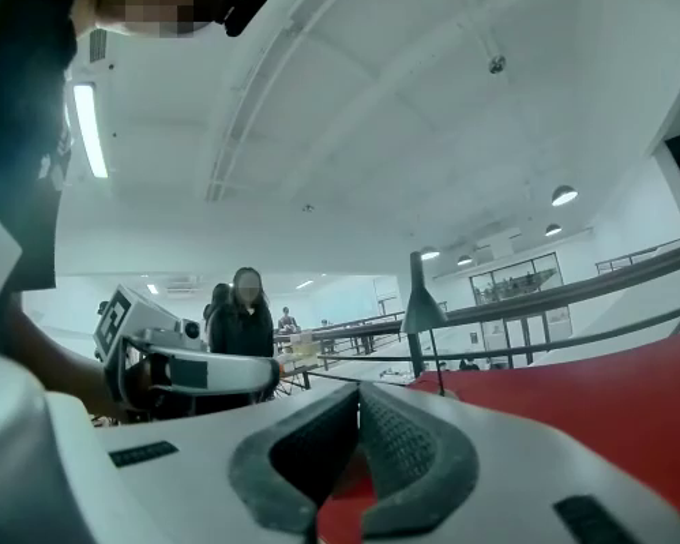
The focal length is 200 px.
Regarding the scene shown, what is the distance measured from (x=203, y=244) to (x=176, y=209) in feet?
2.666

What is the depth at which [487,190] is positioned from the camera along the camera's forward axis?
4215mm

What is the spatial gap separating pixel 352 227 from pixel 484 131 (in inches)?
136.58

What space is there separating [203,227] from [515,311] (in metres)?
4.307

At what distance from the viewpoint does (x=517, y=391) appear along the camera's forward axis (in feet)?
1.503

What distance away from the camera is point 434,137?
293.8 cm

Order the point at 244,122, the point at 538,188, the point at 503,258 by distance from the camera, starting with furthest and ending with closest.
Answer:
the point at 503,258 > the point at 538,188 > the point at 244,122

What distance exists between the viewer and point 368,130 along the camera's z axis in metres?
2.797

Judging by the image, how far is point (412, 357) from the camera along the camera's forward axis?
1.111 m

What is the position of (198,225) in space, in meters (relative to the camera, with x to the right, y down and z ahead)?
(-2.552, -0.843, 3.320)

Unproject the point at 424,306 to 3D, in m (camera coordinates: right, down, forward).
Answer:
(0.249, 0.100, 0.570)

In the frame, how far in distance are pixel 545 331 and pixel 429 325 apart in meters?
8.335

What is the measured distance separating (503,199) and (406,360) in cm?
584.9

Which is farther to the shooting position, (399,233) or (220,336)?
(399,233)

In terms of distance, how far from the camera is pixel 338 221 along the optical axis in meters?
4.849

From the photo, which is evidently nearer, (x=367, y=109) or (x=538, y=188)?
(x=367, y=109)

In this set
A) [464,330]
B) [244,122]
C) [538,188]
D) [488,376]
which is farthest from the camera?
[464,330]

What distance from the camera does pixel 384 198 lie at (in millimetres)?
4540

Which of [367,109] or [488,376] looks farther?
[367,109]

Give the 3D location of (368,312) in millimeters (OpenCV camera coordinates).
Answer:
(871, 1255, 6172)

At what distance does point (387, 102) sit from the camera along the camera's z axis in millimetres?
2341

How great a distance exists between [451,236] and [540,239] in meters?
2.928

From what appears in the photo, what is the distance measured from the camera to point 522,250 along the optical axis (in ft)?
17.012
